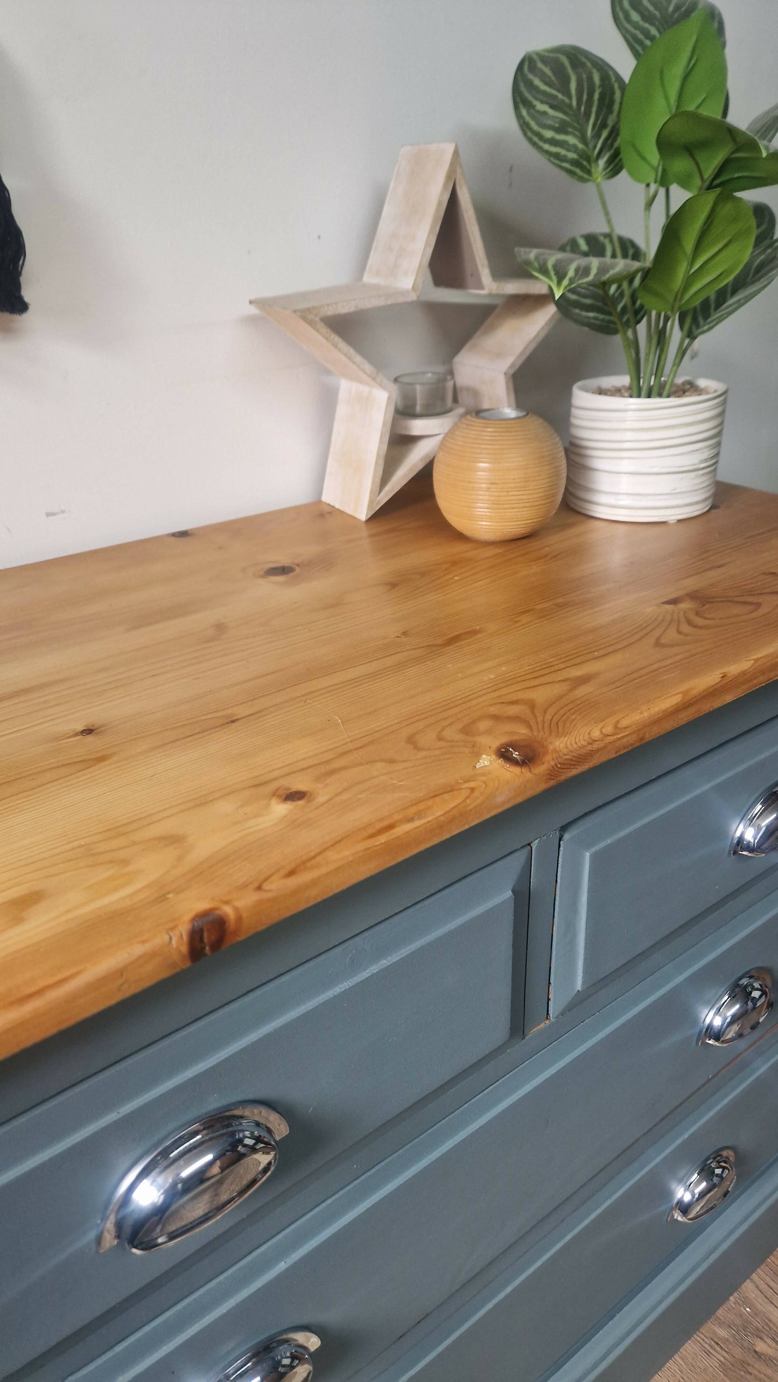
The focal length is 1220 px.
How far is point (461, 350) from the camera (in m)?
1.029
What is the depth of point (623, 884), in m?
0.718
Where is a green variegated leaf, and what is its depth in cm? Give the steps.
Pixel: (671, 90)
Opposite edges: (628, 172), (709, 15)
Size in the image = sqrt((709 - 628)**2 + (172 - 15)**2) = 177 px
Physical size ~ 11.6 cm
Distance from the camera = focal length * physical size / size in the image = 1220 * 11.6 / 177 = 80.0 cm
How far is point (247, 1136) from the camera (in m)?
0.578
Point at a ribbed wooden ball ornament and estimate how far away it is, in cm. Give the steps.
Pixel: (499, 474)
Opposite edges: (455, 527), (543, 422)
Size in the image = sqrt((543 - 455)**2 + (527 - 422)**2) = 137 px
Physical size ~ 9.6 cm
Distance from the camera = focal length * physical size / size in the image = 1220 * 9.6 / 137 = 85.5 cm
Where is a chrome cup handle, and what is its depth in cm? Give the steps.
Pixel: (194, 1178)
Opposite edges: (98, 1247), (281, 1117)
Size in the image = sqrt((281 - 98)**2 + (1247 - 1117)**2) = 224 px
Physical size ~ 10.4 cm
Distance from the camera = focal length * physical size / size in the image = 1220 * 10.4 / 224 = 56.6 cm
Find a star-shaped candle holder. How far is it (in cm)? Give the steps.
Pixel: (393, 279)
Opposite edges: (357, 517), (456, 147)
Size in the image = sqrt((456 - 357)**2 + (517 - 147)**2) = 383 px
Physical size ~ 28.8 cm
Distance from the camera = focal length * physical size / size in the image = 1220 * 28.8 / 383 = 91.7 cm
